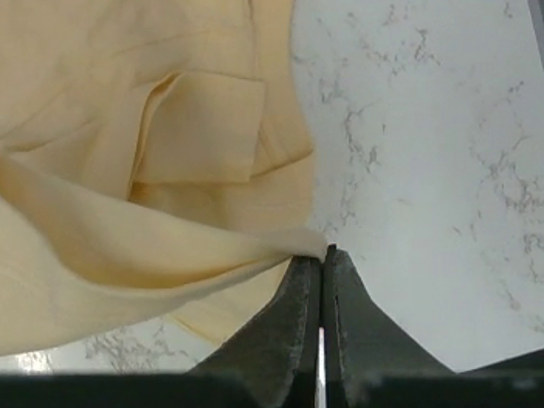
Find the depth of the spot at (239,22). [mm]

425 millimetres

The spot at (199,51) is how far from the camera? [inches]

16.7 inches

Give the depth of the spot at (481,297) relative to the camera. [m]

0.441 metres

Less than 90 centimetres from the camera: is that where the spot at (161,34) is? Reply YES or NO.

YES

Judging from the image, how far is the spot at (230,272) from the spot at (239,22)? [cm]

29.8 centimetres

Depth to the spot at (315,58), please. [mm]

430 millimetres

